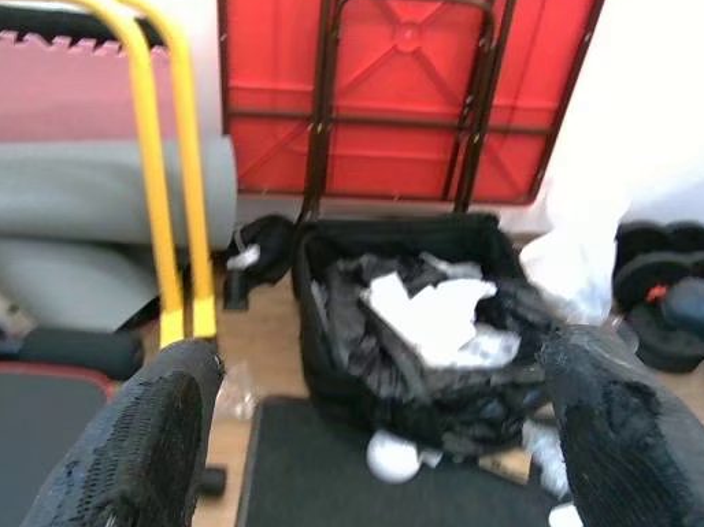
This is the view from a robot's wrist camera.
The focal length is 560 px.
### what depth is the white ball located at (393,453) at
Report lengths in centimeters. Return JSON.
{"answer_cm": 104.3}

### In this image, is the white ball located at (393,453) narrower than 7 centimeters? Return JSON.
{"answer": false}

